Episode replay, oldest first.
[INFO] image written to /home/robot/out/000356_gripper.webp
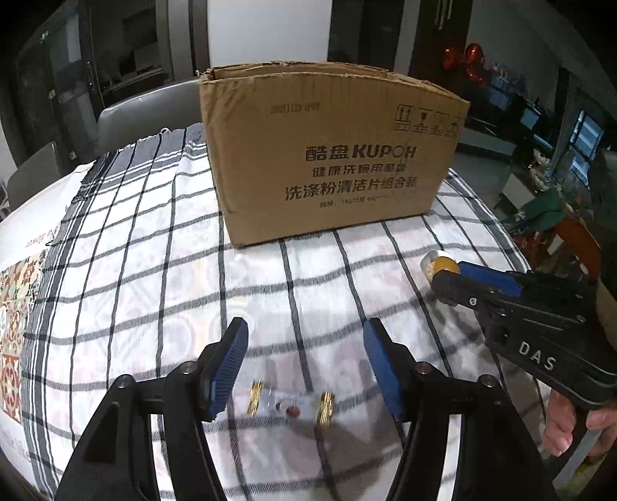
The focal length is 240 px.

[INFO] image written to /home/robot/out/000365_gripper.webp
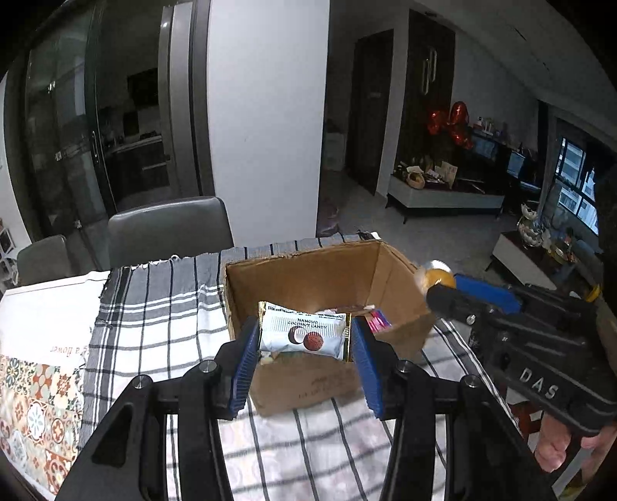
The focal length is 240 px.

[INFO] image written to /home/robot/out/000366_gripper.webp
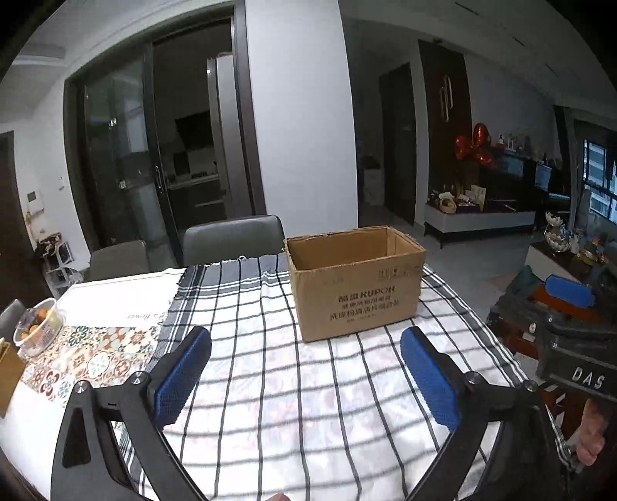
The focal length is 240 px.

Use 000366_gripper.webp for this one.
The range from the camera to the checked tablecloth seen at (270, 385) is 13.7 inches.
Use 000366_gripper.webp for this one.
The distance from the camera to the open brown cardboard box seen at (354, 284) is 14.9 inches.
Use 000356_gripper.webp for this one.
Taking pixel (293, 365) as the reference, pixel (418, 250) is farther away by 2.8 inches.
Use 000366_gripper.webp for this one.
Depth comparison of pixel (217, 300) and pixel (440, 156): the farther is pixel (440, 156).
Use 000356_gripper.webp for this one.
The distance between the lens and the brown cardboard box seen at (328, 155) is 6.5 inches.
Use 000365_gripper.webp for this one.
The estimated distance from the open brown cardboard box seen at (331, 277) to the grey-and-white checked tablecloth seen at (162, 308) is 13.2 inches.
